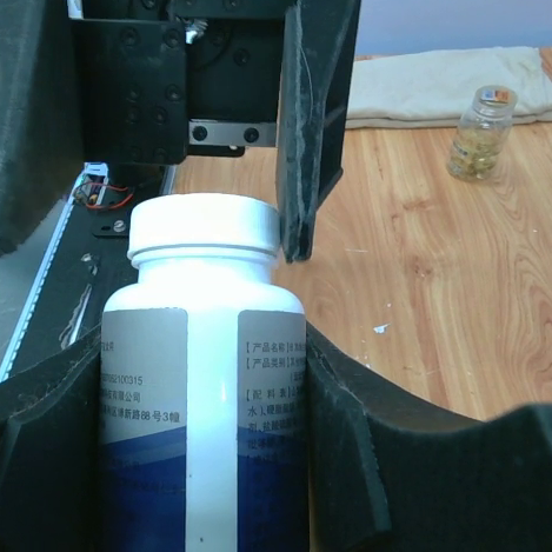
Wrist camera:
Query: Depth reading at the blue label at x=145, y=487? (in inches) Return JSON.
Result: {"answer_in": 3.5}
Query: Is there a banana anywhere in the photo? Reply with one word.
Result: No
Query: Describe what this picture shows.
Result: A white capped bottle with a blue and white label is held between black gripper parts, with a wooden surface, a clear jar and a folded pale cloth behind it.
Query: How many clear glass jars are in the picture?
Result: There is one clear glass jar.
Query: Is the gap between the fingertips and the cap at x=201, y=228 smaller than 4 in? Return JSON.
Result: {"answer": true}
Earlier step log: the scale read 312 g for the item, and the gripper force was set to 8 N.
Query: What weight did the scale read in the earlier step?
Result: 312 g
